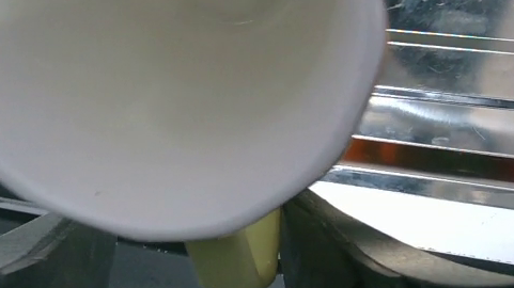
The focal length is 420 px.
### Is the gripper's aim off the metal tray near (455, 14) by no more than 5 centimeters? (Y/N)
N

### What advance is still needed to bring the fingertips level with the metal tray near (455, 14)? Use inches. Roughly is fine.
2

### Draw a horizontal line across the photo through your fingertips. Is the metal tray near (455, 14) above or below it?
above

